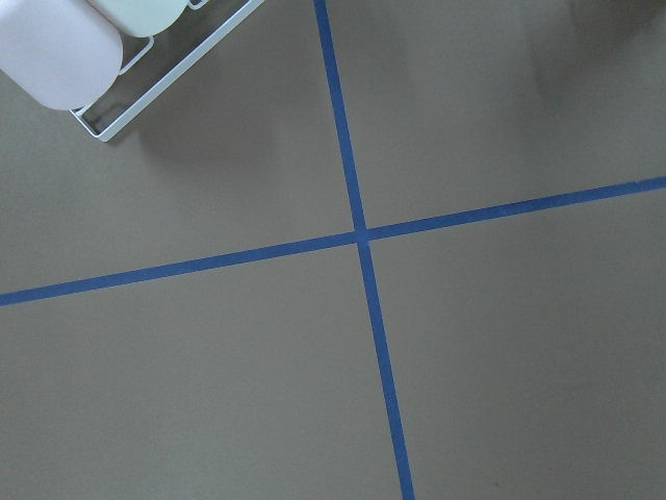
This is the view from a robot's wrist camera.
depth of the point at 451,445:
0.394 m
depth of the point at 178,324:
0.407 m
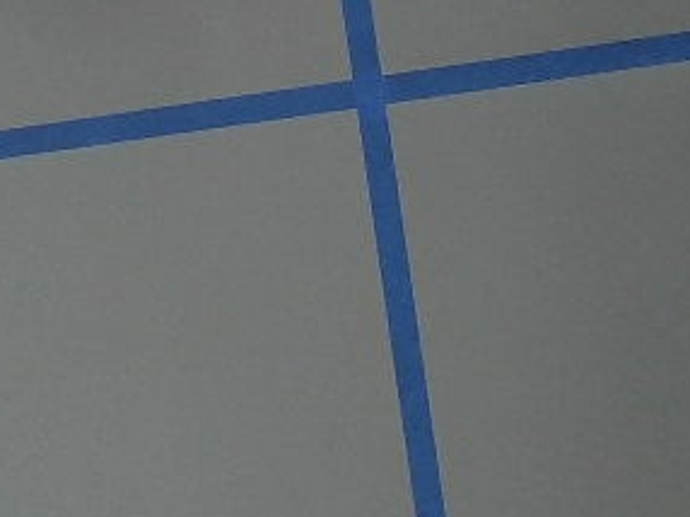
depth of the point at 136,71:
0.376 m
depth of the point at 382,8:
0.381 m
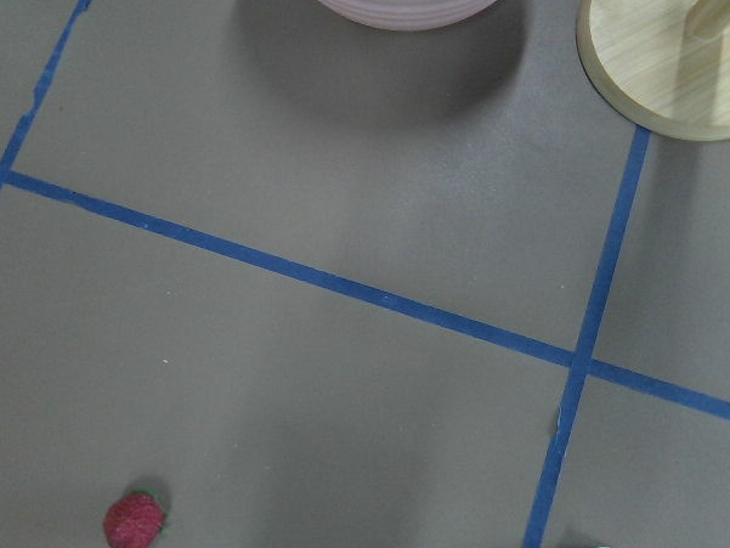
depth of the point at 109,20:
0.400 m
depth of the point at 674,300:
0.339 m
